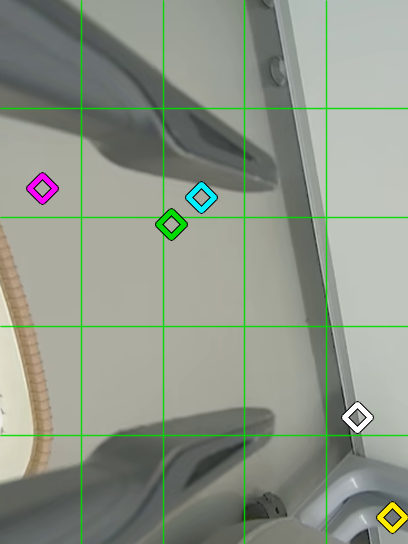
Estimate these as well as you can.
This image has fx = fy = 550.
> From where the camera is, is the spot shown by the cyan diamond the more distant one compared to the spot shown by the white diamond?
no
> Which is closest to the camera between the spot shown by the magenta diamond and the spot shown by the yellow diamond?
the spot shown by the magenta diamond
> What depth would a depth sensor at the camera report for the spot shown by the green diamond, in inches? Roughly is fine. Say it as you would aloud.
twenty-five inches
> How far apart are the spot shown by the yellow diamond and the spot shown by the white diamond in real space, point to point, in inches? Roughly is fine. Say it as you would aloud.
six inches
